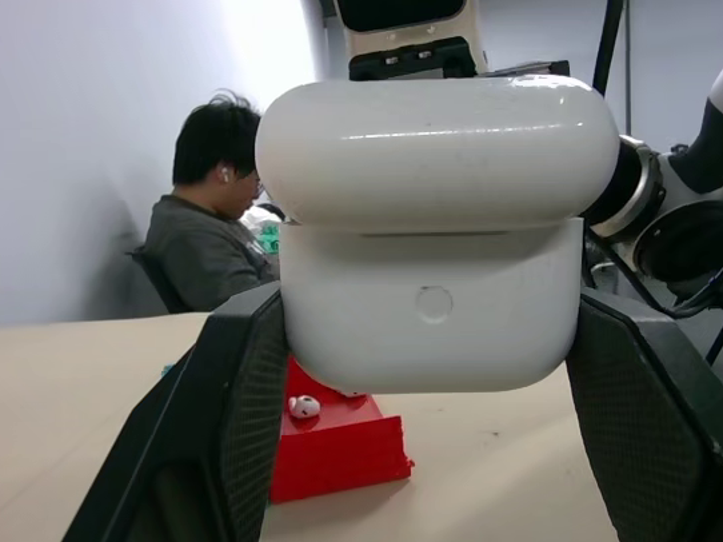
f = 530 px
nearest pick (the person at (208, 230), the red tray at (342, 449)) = The red tray
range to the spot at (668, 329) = 72 mm
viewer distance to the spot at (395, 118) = 75 mm
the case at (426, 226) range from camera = 79 mm
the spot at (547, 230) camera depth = 82 mm
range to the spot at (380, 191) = 75 mm
